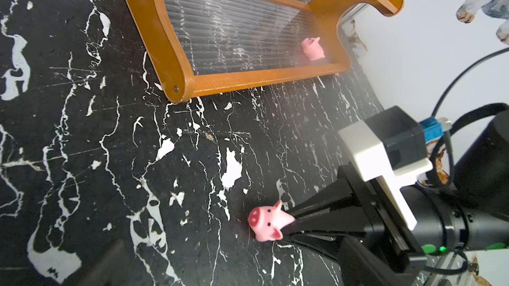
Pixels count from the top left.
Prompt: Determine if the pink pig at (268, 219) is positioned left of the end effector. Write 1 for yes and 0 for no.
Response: 0

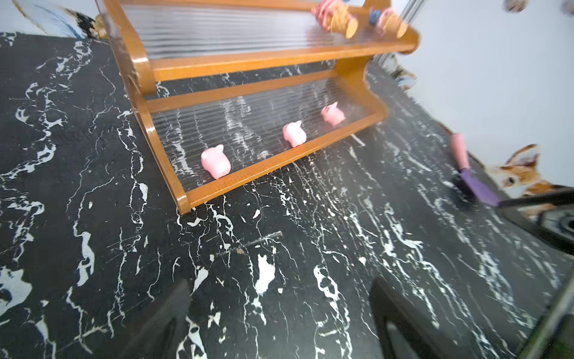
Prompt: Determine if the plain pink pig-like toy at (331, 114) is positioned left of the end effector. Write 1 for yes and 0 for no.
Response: 0

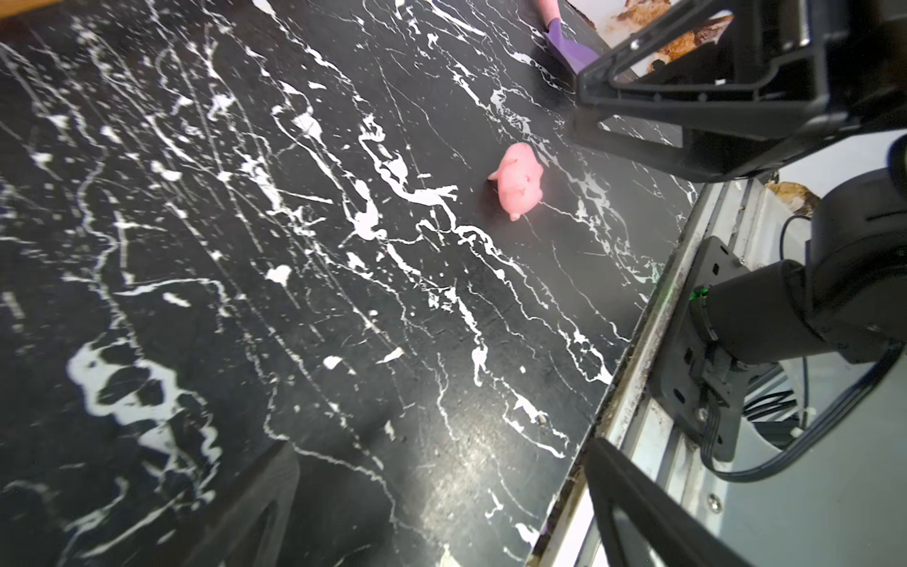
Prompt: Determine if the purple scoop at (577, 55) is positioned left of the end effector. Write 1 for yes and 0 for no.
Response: 0

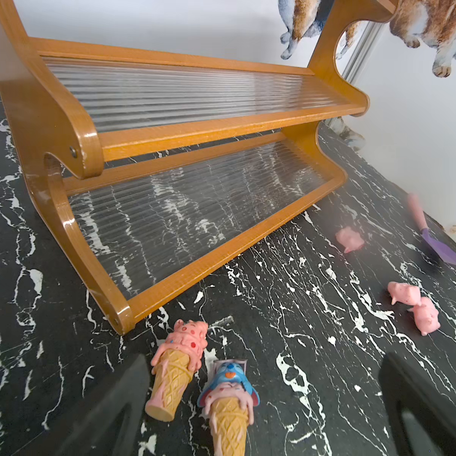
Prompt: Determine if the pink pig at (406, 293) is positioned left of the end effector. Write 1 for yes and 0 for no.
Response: 0

